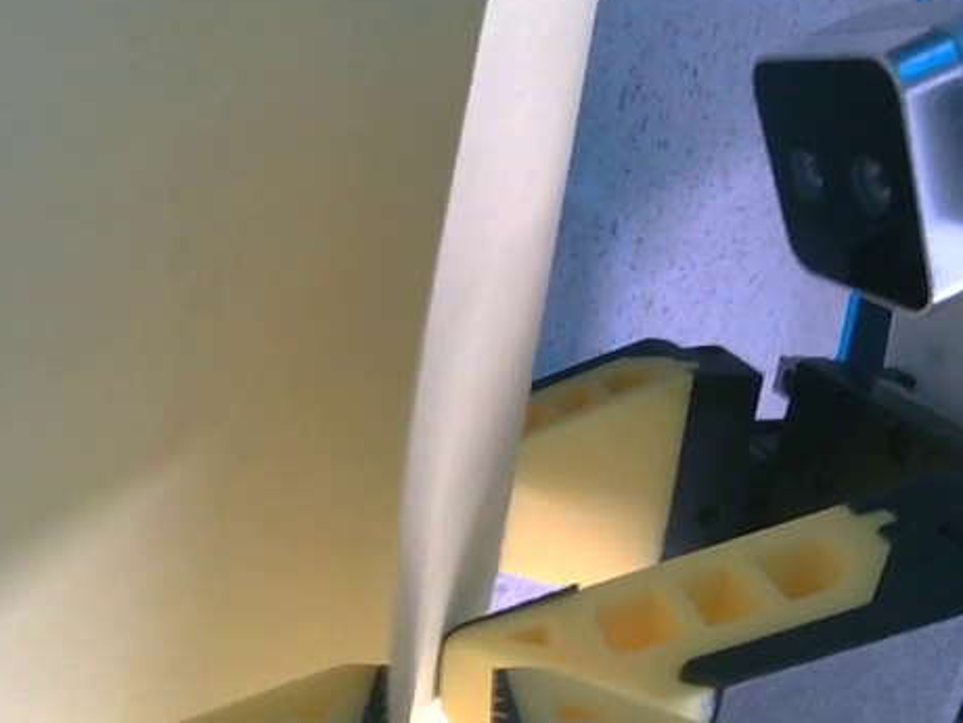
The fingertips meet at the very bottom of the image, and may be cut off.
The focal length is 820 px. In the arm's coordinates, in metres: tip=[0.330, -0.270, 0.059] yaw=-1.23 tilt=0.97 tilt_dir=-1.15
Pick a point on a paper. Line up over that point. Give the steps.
Paper: at (120, 302)
Going straight down, the gripper lands at: (168, 562)
Offset right in the picture ≈ -0.002 m
Offset up in the picture ≈ 0.040 m
Picture right, in the arm's axes = (cos(yaw), sin(yaw)) = (cos(-1.23), sin(-1.23)) = (0.334, -0.942)
Picture up, in the arm's axes = (-sin(yaw), cos(yaw)) = (0.942, 0.334)
Move = offset right × picture right + offset up × picture up = -0.002 × (0.334, -0.942) + 0.040 × (0.942, 0.334) = (0.037, 0.015) m
New position = tip + move = (0.330, -0.270) + (0.037, 0.015) = (0.367, -0.255) m
Distance to move = √(0.037² + 0.015²) = 0.040 m
Lined up to begin with (within 0.02 m)? 0.040 ≥ 0.02, so no
